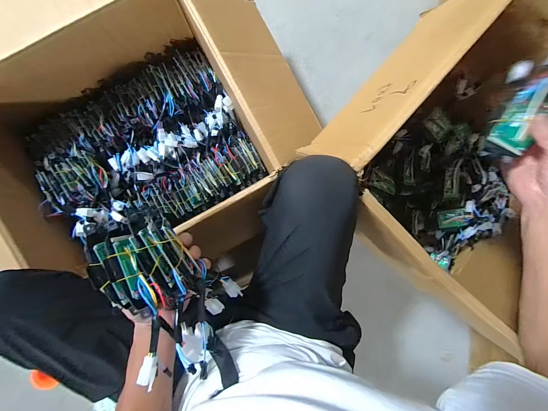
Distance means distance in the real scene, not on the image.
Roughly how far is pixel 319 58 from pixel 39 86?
0.739m

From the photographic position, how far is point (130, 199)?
0.677m

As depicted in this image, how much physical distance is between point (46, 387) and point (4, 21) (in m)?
1.053

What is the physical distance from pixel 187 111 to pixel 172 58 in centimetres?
12.6

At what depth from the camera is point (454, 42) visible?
38.0cm

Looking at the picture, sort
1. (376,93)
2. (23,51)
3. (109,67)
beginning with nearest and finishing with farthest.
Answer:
(376,93)
(23,51)
(109,67)

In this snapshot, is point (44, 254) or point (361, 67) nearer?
point (44, 254)

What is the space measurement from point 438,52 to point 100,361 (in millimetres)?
759

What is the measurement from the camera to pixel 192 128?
695mm

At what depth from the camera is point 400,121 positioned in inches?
14.06

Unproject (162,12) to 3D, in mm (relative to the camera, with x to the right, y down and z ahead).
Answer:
(-249, -432, 582)

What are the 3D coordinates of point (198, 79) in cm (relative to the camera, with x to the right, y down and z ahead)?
(-19.5, -32.6, 67.1)

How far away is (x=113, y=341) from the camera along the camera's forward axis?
1.566 ft

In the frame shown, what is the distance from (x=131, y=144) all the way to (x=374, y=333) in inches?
37.21

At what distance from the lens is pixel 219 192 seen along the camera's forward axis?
67.6 cm

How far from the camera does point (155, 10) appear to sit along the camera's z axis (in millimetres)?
572

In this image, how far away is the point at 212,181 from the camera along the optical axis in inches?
26.57

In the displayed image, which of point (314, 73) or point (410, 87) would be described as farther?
point (314, 73)

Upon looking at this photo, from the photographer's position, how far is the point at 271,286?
44.9 centimetres

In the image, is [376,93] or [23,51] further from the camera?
[23,51]

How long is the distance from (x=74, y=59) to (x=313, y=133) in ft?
1.842

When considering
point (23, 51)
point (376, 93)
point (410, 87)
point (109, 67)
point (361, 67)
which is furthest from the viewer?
point (361, 67)

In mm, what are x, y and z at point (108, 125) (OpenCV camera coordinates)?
(-425, -205, 670)
